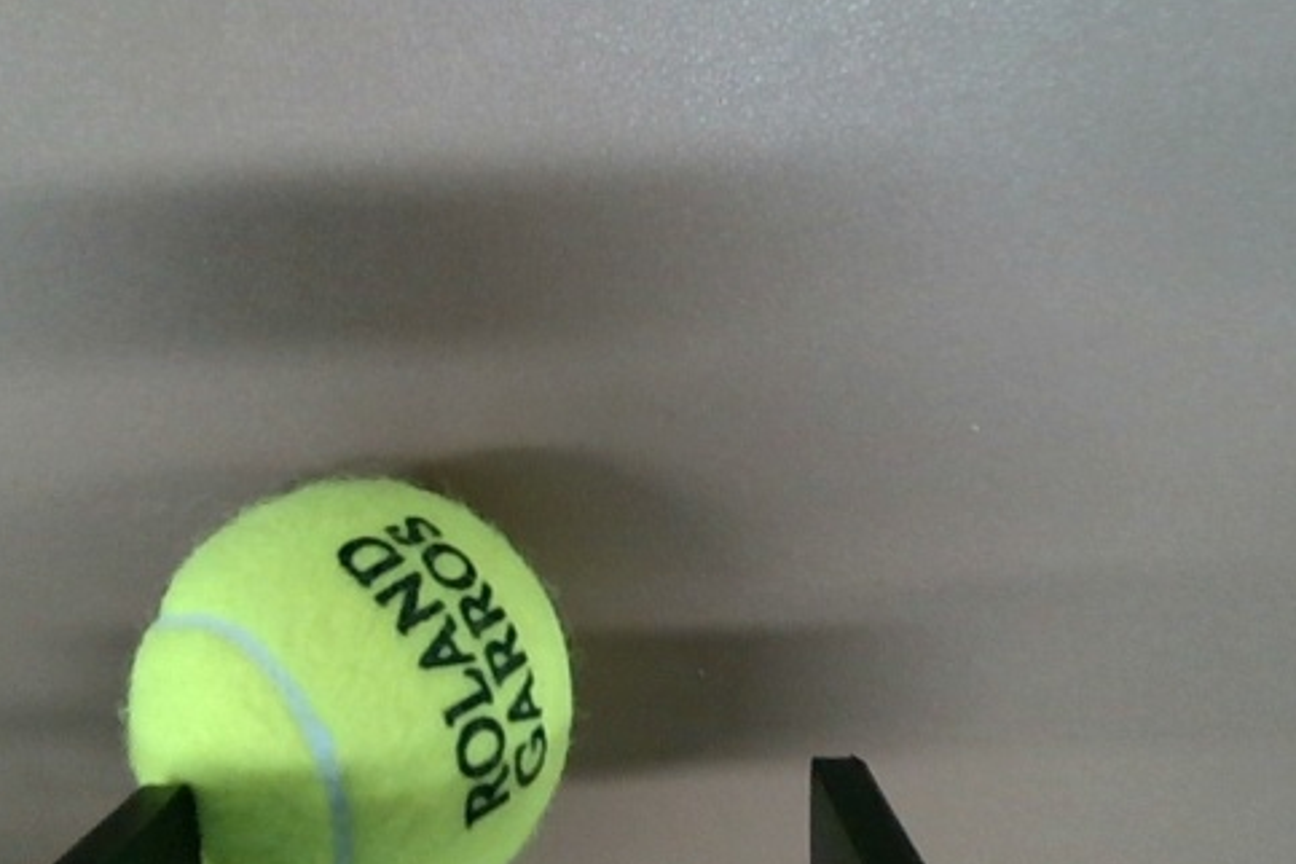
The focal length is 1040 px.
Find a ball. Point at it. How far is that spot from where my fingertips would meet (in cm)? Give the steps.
Where the fingertips would meet: pixel (506, 787), depth ≈ 16.4 cm
Ball: pixel (350, 674), depth ≈ 13.7 cm
Forward = object depth − fingertip depth = 13.7 − 16.4 = -2.7 cm
Right of the fingertips ≈ -1.9 cm
Down from the fingertips ≈ -2.5 cm
Straight-line distance = √(forward² + right² + down²) = √((-2.7)² + (-1.9)² + (-2.5)²) = 4.1 cm
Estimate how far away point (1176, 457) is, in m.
0.180
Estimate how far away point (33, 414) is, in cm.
18.8
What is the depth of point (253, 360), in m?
0.184
